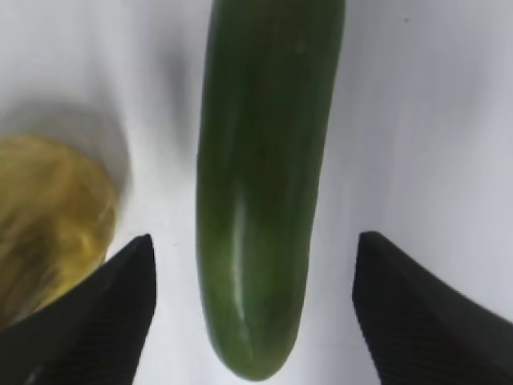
Q1. Would pulling the cucumber near 257,200 toward the pear near 47,216 mean dragging it to the left in the image?
A1. yes

Q2. If someone said the cucumber near 257,200 is to the right of the pear near 47,216 in this photo, would they be wrong?
A2. no

